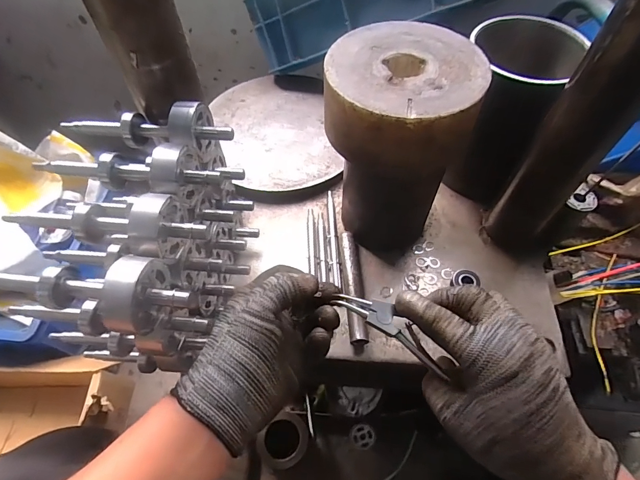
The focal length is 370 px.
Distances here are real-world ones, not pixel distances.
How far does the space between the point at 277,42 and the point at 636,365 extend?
698 millimetres

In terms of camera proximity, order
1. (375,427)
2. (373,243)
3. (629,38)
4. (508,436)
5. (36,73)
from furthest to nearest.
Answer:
(36,73), (375,427), (373,243), (629,38), (508,436)

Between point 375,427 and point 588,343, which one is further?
point 375,427

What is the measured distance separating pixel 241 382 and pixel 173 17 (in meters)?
0.286

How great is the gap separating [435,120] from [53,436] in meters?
0.437

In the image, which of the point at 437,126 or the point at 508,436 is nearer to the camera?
the point at 508,436

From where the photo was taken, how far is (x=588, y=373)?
1.871 feet

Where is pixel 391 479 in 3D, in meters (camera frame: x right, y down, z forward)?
(0.135, 0.454, 0.705)

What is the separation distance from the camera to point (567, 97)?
337mm

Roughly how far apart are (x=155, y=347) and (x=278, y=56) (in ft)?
1.654

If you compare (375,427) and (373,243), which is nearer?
(373,243)

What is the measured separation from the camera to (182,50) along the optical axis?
0.318 m

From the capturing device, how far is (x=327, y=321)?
0.300 metres

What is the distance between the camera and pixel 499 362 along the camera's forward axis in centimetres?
24.5

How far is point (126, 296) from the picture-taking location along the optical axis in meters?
0.232

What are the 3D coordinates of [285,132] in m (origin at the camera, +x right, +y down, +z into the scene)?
(-0.053, -0.166, 0.573)

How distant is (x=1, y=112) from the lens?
1012 mm

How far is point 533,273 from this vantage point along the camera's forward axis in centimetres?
46.2

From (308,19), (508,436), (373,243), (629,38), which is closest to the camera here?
(508,436)

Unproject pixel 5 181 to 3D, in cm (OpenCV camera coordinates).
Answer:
(-66.2, -12.3, 78.4)

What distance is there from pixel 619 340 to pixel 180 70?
0.627 m

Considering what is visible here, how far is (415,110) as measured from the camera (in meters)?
0.302

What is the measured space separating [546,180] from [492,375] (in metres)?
0.252
